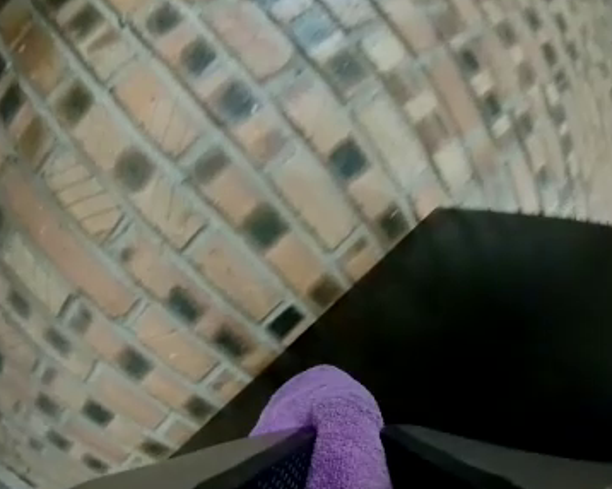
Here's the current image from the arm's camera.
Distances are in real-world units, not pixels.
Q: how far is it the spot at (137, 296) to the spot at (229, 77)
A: 10.2 in.
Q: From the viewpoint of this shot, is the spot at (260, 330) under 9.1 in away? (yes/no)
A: No.
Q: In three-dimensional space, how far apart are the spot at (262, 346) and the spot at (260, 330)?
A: 0.9 in.
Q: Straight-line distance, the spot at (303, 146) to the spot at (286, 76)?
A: 3.2 in.
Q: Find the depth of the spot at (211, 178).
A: 10.7 in.
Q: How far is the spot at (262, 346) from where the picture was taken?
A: 12.3 in.
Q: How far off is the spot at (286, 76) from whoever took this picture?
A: 10.6 in.
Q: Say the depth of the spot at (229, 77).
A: 10.2 in.
